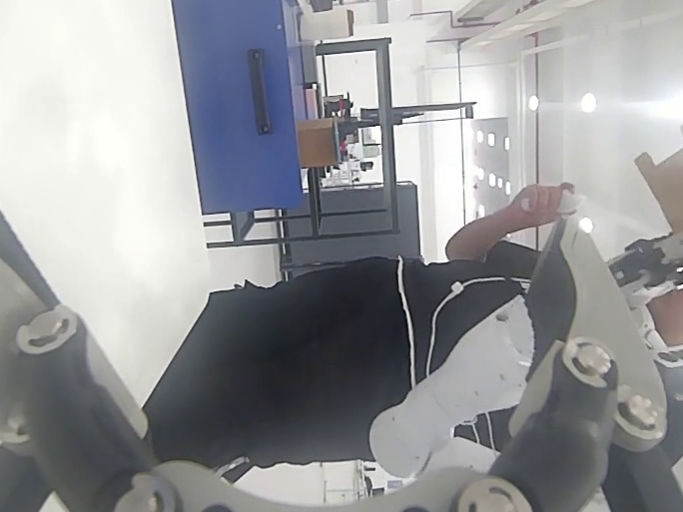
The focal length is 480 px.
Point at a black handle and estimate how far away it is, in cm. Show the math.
Pixel: (255, 55)
Opposite edges: (255, 48), (263, 134)
Span in the image = √((263 - 255)² + (134 - 48)²) = 86 px
Actual span ≈ 13.9 cm
Distance = focal length · actual span / span in the image = 480 · 13.9 / 86 = 77.6 cm
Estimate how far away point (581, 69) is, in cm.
625.3
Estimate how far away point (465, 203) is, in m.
6.750
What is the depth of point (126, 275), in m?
0.483
